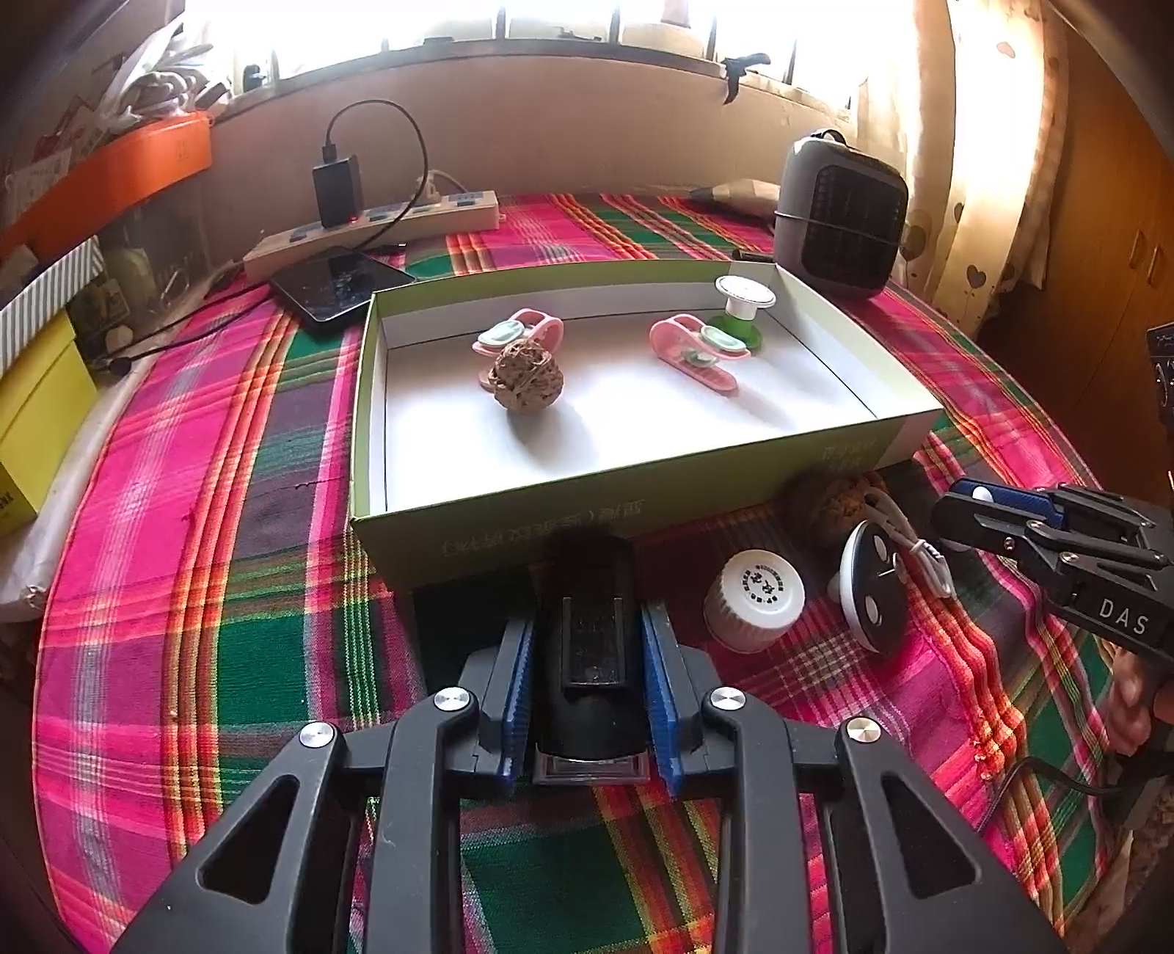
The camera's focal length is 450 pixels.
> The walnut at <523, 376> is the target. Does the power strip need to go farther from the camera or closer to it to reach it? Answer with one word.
Closer.
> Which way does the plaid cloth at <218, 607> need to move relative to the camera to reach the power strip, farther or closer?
Farther.
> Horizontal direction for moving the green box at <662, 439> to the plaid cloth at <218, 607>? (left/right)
Left.
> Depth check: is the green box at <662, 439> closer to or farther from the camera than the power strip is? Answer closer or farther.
Closer.
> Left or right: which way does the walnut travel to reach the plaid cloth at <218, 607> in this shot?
Left.
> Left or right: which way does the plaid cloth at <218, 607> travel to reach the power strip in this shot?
Right.
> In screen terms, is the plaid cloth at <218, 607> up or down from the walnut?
Down.
